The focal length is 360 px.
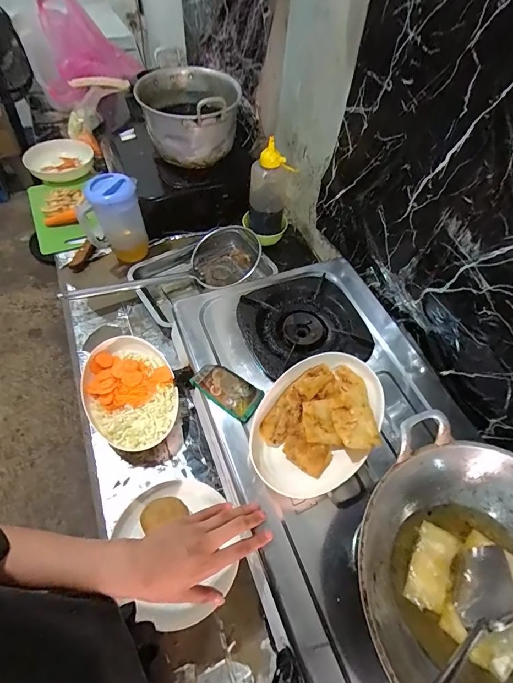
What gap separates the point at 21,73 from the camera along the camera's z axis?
1293 mm

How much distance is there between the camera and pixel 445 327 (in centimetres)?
60.8

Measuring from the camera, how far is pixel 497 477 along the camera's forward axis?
0.453 meters

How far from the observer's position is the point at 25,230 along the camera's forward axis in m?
2.146

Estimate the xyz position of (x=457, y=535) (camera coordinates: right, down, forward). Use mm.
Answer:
(247, 239, 445)

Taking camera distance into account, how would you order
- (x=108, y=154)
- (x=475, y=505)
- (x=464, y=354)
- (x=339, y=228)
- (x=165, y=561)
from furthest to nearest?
(x=108, y=154) → (x=339, y=228) → (x=464, y=354) → (x=475, y=505) → (x=165, y=561)

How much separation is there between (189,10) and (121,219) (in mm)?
967

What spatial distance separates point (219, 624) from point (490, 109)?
766mm

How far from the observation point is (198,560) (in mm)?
405

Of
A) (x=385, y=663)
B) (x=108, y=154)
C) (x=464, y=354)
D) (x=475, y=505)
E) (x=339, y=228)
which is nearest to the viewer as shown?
(x=385, y=663)

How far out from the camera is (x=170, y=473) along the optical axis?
0.620 meters

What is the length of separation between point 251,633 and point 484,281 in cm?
59.6

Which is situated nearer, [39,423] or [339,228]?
[339,228]

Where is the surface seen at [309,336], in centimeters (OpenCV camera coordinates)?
(9.6, -0.9, 65.9)

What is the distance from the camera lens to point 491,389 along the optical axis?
54.8 centimetres

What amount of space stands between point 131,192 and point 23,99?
1148 mm

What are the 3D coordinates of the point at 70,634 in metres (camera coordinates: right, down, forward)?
(-0.156, 0.246, 0.304)

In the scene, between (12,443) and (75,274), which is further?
(12,443)

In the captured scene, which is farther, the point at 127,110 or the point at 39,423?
the point at 39,423

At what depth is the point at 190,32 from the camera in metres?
1.363

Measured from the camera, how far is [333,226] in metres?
0.815

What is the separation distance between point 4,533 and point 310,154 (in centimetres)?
86.0

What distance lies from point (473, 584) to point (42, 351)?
1.804 metres
